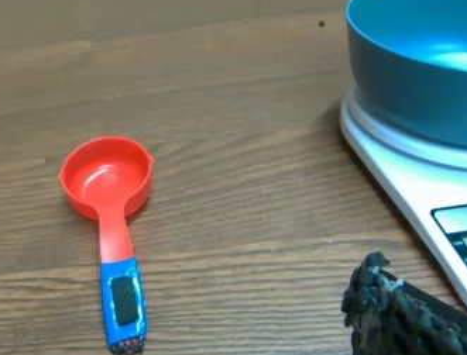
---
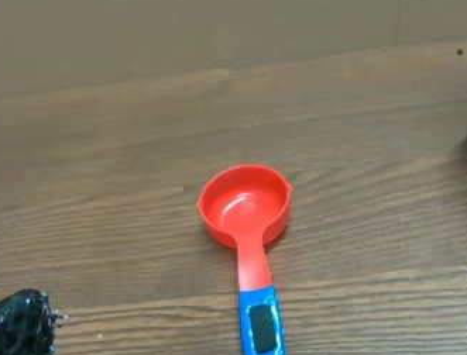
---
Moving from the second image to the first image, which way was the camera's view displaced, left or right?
right
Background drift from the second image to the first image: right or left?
left
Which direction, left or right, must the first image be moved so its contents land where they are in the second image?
right
